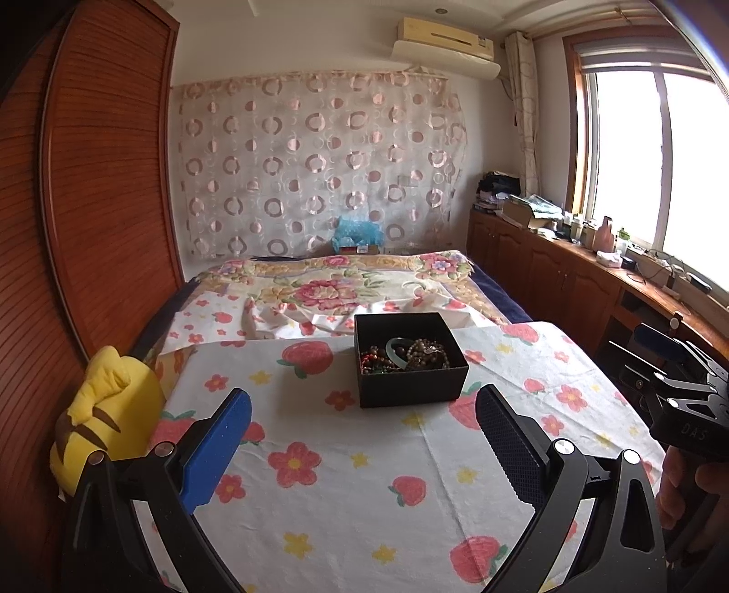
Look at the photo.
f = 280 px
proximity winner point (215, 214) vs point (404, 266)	Point (404, 266)
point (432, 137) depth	1.84m
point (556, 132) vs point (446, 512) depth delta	1.22m
